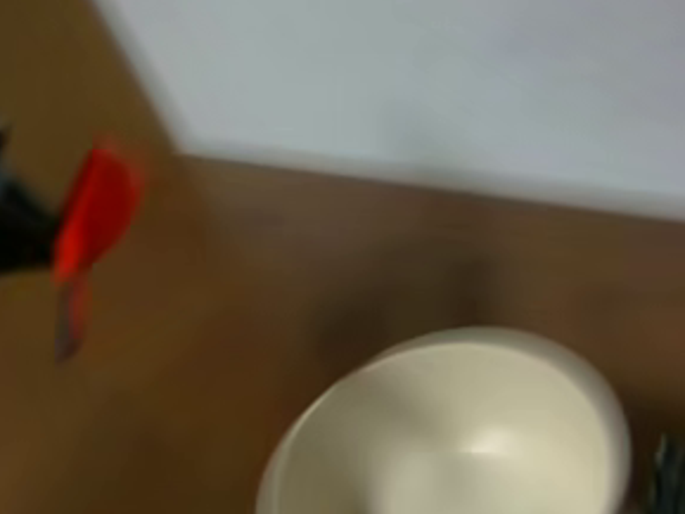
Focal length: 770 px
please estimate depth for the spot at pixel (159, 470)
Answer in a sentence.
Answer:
The camera is separated from the spot at pixel (159, 470) by 58.7 cm.
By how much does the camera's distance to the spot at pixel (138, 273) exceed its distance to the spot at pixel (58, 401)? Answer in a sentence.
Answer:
With the spot at pixel (58, 401) set to zero depth, the spot at pixel (138, 273) sits at 14.6 cm.
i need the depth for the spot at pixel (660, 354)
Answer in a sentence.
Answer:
From the viewpoint of this photo, the spot at pixel (660, 354) is 50.4 cm away.
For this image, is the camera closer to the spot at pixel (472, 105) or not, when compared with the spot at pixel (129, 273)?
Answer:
yes
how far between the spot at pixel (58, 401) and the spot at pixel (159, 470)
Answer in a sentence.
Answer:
The straight-line distance between the spot at pixel (58, 401) and the spot at pixel (159, 470) is 19.0 cm.
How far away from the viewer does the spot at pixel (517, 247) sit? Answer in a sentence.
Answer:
The distance from the camera to the spot at pixel (517, 247) comes out to 64.2 cm.
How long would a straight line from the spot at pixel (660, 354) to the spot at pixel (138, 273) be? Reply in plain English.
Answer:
Straight-line distance, the spot at pixel (660, 354) to the spot at pixel (138, 273): 56.3 cm.
